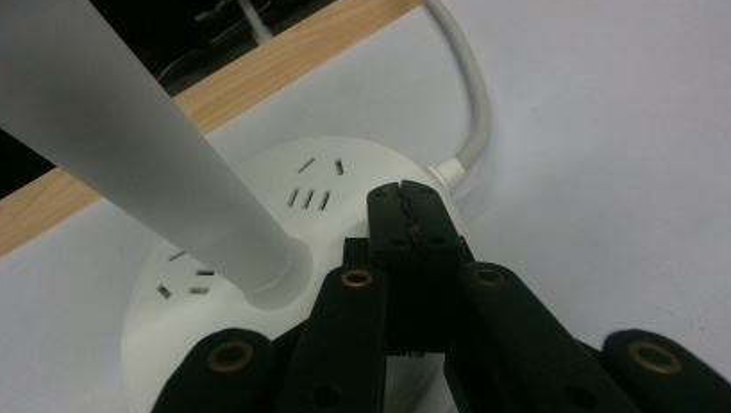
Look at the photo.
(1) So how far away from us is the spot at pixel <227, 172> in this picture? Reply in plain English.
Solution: Estimated at 3.4 in.
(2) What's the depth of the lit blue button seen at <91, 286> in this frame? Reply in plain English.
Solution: I don't see a lit blue button.
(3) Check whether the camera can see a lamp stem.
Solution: yep
